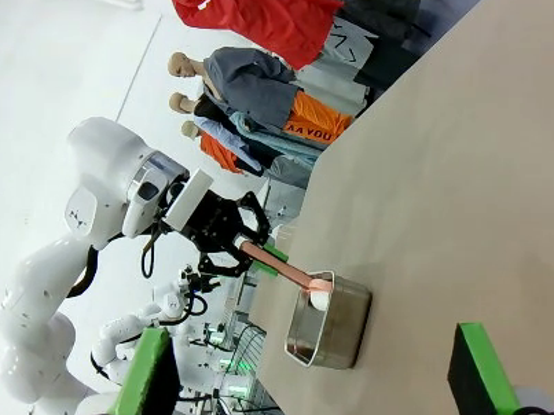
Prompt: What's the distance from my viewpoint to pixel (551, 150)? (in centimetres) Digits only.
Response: 33.8

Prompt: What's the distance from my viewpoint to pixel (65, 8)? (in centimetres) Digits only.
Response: 371.2

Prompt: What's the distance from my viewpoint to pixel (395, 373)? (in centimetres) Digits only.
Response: 48.3

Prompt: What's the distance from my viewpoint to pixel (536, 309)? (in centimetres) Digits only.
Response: 30.4

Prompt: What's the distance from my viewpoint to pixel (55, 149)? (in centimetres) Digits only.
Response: 360.8

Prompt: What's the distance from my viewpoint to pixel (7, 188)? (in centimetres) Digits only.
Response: 346.4

